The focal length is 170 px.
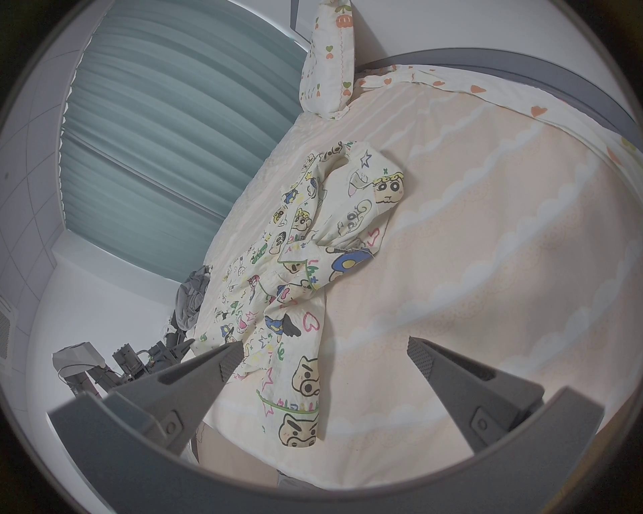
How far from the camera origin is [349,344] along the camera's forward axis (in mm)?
154

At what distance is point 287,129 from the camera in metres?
1.221

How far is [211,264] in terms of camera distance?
1.036m

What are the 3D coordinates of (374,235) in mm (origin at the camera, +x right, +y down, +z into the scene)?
(59, -24, 182)

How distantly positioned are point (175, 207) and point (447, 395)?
2202 millimetres

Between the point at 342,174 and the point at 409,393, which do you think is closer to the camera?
the point at 409,393

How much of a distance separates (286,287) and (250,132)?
60.62 inches

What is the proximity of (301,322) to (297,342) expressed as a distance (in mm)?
23

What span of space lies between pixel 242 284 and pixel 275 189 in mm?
330

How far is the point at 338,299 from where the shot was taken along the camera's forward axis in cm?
18.7

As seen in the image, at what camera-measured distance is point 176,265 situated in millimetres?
2068

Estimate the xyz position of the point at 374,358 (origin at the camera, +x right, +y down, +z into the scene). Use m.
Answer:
(0.046, 0.087, 0.132)

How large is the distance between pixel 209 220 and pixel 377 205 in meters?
2.021

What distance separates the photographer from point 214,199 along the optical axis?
152.7cm

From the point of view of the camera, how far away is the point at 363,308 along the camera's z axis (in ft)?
0.526

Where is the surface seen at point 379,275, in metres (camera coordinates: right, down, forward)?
(0.057, 0.017, 0.162)

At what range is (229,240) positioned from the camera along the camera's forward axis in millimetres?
830

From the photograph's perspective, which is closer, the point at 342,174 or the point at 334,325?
the point at 334,325

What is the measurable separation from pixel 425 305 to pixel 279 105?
1632 millimetres

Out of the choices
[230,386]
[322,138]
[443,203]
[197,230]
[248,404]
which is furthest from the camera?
[197,230]

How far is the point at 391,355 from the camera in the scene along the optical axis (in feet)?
0.406

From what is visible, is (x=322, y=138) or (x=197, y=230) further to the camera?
(x=197, y=230)

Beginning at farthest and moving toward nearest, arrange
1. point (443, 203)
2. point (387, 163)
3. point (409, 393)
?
1. point (387, 163)
2. point (443, 203)
3. point (409, 393)
